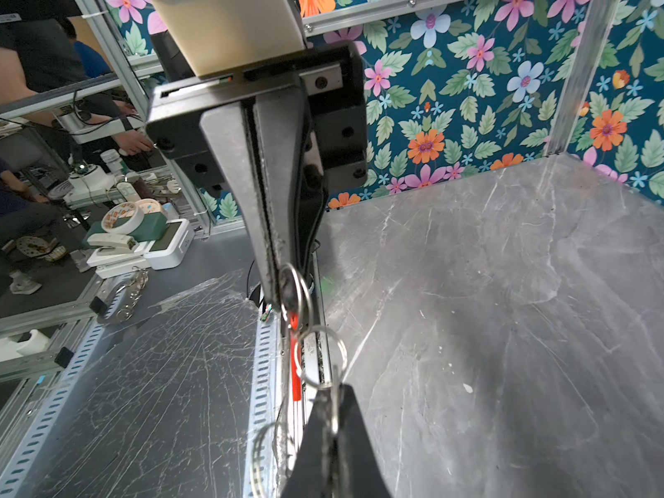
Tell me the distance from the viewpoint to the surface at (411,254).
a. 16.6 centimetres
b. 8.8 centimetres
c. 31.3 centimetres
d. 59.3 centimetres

d

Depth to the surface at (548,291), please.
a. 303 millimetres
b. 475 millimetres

b

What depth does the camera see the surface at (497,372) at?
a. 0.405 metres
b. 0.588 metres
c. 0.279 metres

a

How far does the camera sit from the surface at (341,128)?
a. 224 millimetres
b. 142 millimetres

b

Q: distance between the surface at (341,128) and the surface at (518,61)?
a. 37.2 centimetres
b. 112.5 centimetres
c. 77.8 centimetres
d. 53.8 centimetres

c

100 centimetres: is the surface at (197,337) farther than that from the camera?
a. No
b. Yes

a

